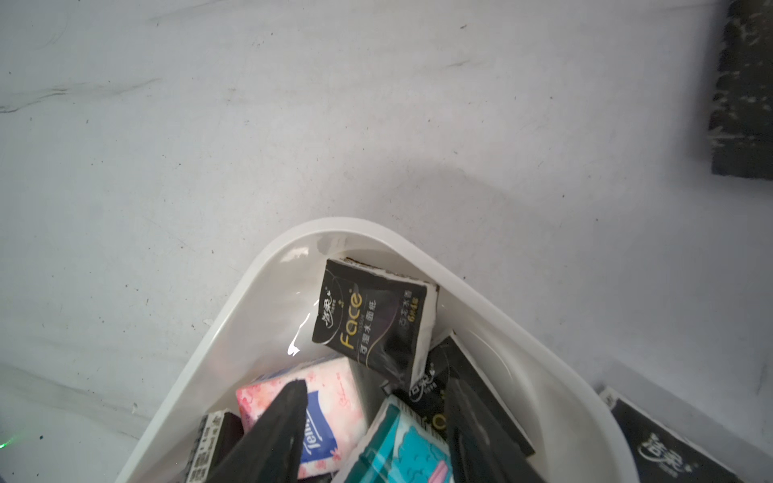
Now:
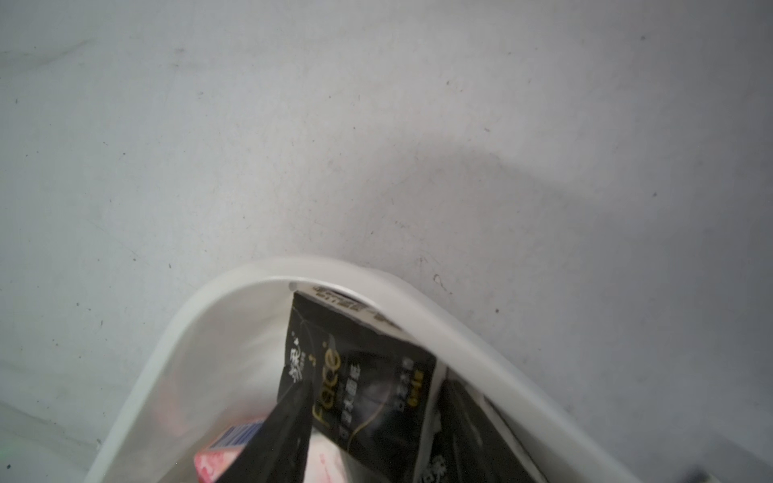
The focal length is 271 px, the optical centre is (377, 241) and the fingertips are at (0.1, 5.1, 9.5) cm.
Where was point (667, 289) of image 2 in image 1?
[576, 261]
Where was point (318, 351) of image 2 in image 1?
[345, 296]
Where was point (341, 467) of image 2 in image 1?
[352, 380]
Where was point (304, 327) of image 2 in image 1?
[335, 282]
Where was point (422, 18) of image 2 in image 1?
[414, 77]
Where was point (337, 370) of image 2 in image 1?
[359, 306]
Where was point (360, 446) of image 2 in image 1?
[376, 355]
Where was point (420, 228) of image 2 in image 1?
[409, 220]
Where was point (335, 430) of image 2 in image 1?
[357, 349]
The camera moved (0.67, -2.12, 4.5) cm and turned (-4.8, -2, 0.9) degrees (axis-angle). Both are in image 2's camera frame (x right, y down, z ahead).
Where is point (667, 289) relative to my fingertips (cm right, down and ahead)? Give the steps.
Match in image 1: (576, 261)
Lens distortion: small
Without the rotation = (576, 261) rotated by (4.8, 2, -0.9) degrees = (591, 235)
Shift in x = 591 - 667 = -76 px
Pixels from centre = 591 - 377 = 214 px
Depth = (focal length * move right - pixels from centre * move ahead) / shift = (271 * 0.67 - 214 * 4.5) / (-76) = (181.57 - 963) / (-76) = -781.43 / (-76) = 10.3 cm
Right of the camera = (x - centre x) * depth / focal length = (667 - 377) * 10.3 / 271 = 11.0 cm
Down from the camera = (y - centre y) * depth / focal length = (289 - 241) * 10.3 / 271 = 1.8 cm
Offset = (right, down, depth) - fingertips = (11.0, 1.8, 10.3) - (0.1, 5.1, 9.5) = (10.9, -3.3, 0.8) cm
If I closed now, would that point be between the fingertips? no
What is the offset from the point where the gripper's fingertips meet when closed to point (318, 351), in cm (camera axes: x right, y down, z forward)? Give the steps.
Match in image 1: (345, 296)
Lens distortion: small
Without the rotation = (345, 296) rotated by (4.8, 2, -0.9) degrees = (356, 273)
Shift in y = 273 - 351 = -78 px
Pixels from centre = 273 - 241 = 32 px
Depth = (focal length * move down - pixels from centre * move ahead) / shift = (271 * (-2.12) - 32 * 4.5) / (-78) = (-574.52 - 144) / (-78) = -718.52 / (-78) = 9.2 cm
Right of the camera ≈ -2.0 cm
Down from the camera ≈ 3.5 cm
Offset = (right, down, depth) - fingertips = (-2.0, 3.5, 9.2) - (0.1, 5.1, 9.5) = (-2.1, -1.6, -0.3) cm
If I closed now, would that point be between the fingertips? maybe
